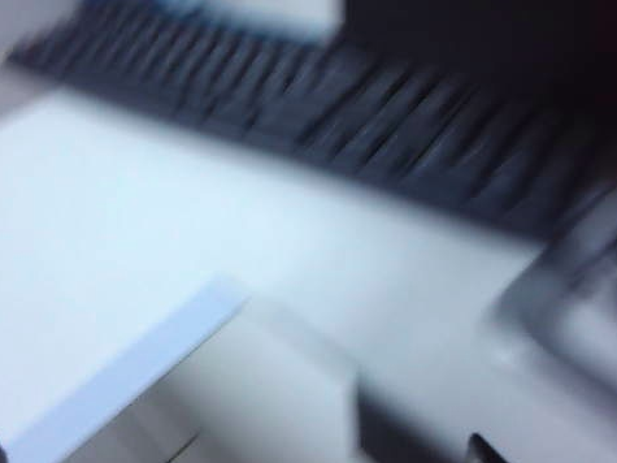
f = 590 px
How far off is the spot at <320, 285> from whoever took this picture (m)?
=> The depth is 0.306 m.
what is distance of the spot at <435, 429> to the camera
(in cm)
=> It's 24.4 cm away.
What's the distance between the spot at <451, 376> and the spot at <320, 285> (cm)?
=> Just about 7.9 cm.
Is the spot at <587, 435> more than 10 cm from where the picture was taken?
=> yes
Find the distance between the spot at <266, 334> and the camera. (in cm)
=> The depth is 28.4 cm.
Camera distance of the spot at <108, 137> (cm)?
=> Close to 42.5 cm.
